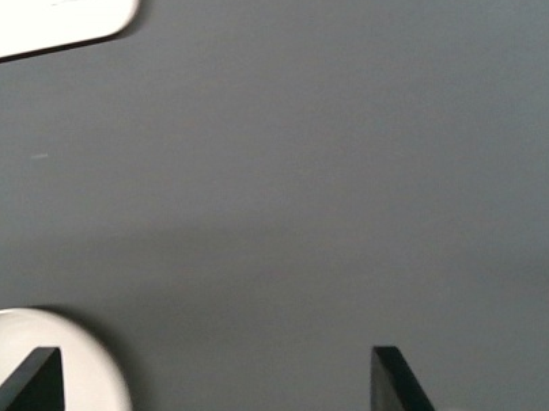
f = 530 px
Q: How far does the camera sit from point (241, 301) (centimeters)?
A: about 48.2 cm
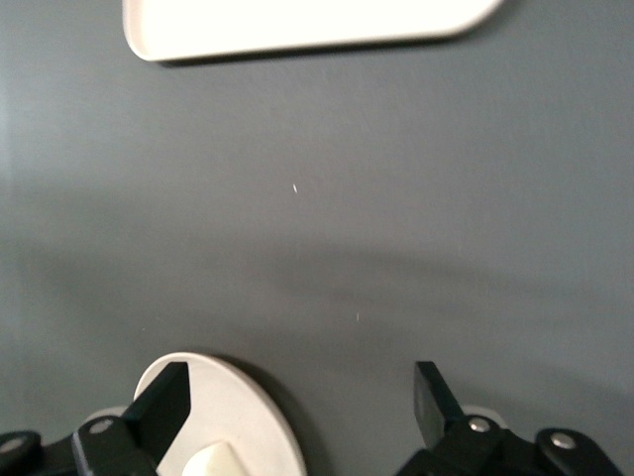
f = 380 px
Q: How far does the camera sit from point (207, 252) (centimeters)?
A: about 32.5 cm
